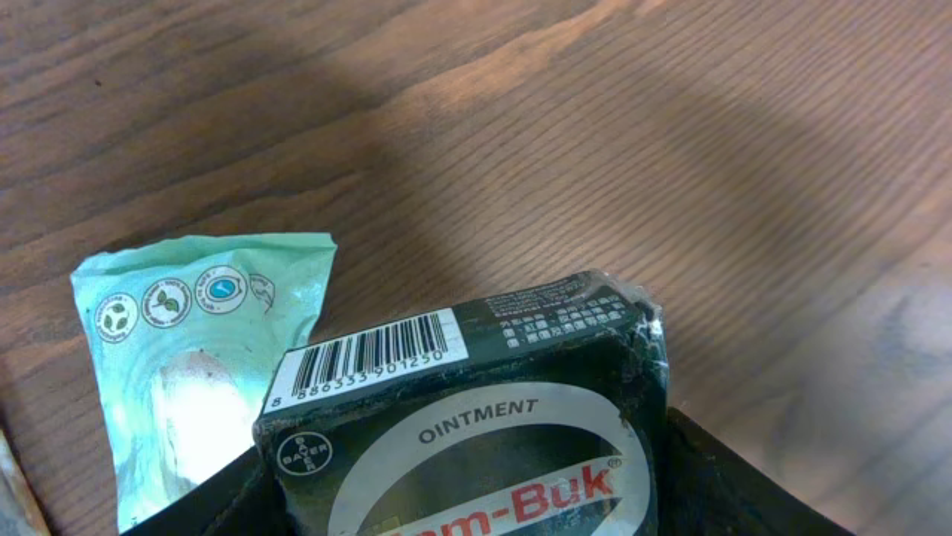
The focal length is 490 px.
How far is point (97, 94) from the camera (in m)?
0.160
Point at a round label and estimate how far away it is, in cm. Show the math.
Pixel: (116, 311)
Opposite edges: (116, 294), (116, 341)
Size in pixels = 341 - 294 = 47 px
Actual size ≈ 1.3 cm
Depth = focal length × actual size / size in pixels = 490 × 1.3 / 47 = 13.6 cm
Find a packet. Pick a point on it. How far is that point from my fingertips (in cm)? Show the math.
Where the fingertips would meet: pixel (474, 439), depth ≈ 9.5 cm
Packet: pixel (464, 422), depth ≈ 7.2 cm
Ahead = object depth - fingertip depth = 7.2 - 9.5 = -2.3 cm
Right of the fingertips ≈ -0.1 cm
Down from the fingertips ≈ -1.1 cm
Straight-line distance = √(ahead² + right² + down²) = √((-2.3)² + (-0.1)² + (-1.1)²) = 2.6 cm
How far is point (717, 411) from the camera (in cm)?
20.4
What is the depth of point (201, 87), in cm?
16.8
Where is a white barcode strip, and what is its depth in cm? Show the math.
Pixel: (325, 369)
Opposite edges: (273, 384), (459, 332)
Size in pixels = √((459 - 273)² + (384 - 332)²) = 193 px
Actual size ≈ 3.0 cm
Depth = focal length × actual size / size in pixels = 490 × 3.0 / 193 = 7.6 cm
